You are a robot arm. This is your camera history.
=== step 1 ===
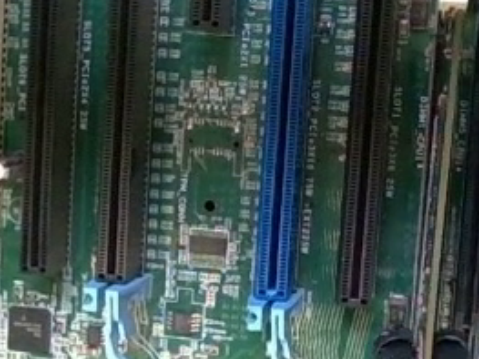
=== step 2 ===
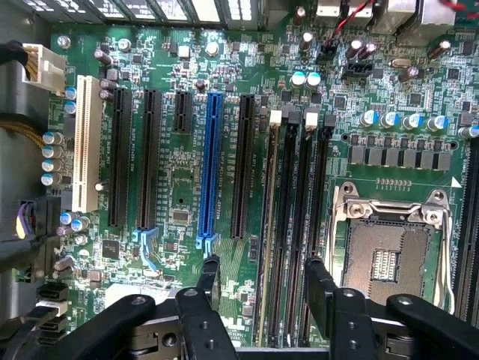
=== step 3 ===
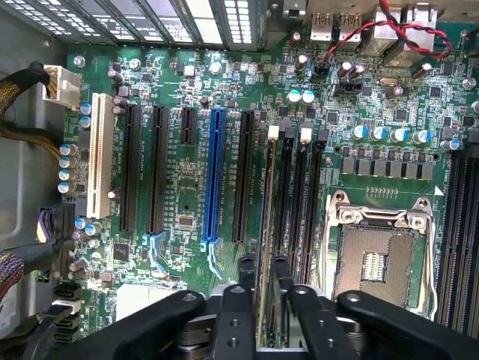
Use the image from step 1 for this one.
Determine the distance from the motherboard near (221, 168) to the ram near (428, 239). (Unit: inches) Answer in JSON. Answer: {"answer_in": 2.2}
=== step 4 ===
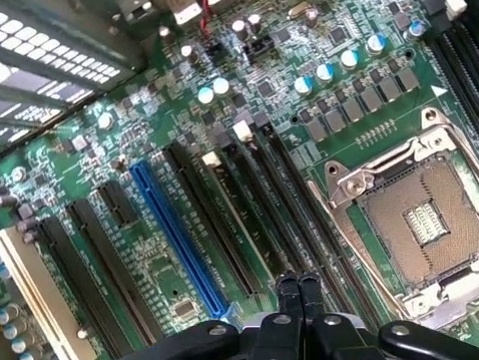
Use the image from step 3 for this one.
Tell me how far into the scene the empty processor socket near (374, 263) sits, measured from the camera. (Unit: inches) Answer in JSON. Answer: {"answer_in": 8.0}
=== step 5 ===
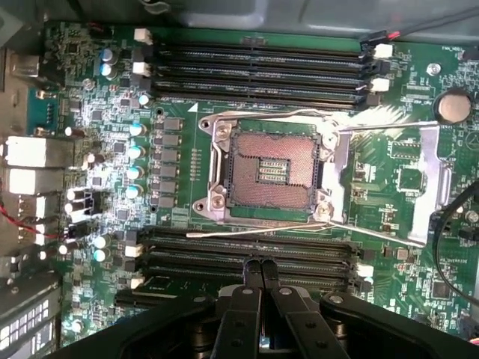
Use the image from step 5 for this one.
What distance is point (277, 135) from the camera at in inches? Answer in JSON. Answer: {"answer_in": 7.7}
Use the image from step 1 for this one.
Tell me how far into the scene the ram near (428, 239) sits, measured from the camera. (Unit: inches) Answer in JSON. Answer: {"answer_in": 6.9}
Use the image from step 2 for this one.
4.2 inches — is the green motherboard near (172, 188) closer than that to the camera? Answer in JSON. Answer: {"answer": false}
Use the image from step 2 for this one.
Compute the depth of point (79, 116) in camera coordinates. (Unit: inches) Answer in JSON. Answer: {"answer_in": 7.2}
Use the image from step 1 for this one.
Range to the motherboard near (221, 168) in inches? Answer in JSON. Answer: {"answer_in": 7.4}
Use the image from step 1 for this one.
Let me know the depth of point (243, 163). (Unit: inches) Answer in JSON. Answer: {"answer_in": 7.4}
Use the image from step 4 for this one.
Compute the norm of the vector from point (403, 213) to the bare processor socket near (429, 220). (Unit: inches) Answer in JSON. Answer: {"answer_in": 0.6}
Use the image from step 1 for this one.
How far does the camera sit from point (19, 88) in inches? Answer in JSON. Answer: {"answer_in": 7.9}
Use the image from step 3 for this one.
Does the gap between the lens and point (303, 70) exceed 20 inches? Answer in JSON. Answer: {"answer": false}
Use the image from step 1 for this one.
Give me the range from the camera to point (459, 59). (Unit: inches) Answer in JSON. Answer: {"answer_in": 6.5}
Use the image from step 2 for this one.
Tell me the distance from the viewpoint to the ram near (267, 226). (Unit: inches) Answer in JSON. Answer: {"answer_in": 7.5}
